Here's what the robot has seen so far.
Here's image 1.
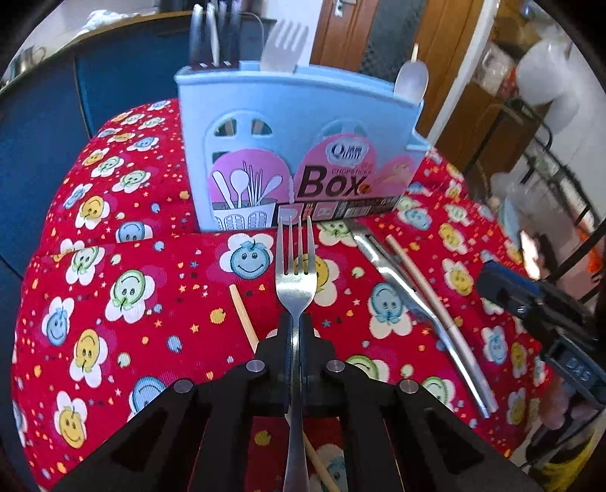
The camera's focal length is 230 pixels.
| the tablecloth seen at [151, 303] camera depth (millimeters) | 122 |
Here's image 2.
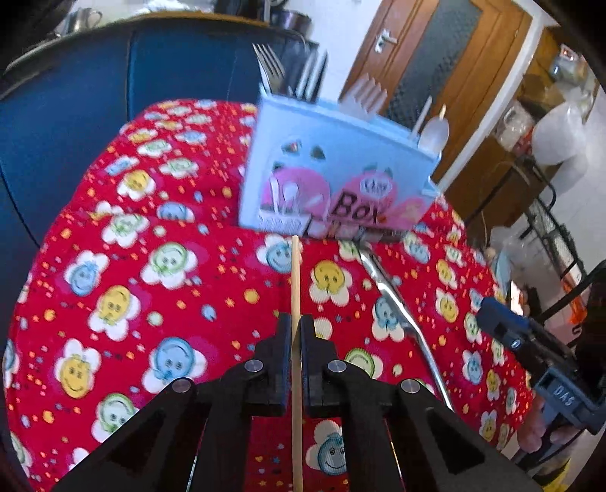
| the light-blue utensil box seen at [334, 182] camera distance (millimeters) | 166 |
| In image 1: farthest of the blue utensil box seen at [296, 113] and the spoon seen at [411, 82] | spoon |
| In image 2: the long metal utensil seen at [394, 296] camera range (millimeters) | 188 |
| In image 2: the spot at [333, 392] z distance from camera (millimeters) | 71 |
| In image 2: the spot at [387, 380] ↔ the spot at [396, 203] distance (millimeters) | 149 |
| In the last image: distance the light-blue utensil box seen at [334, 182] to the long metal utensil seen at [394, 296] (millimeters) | 107 |
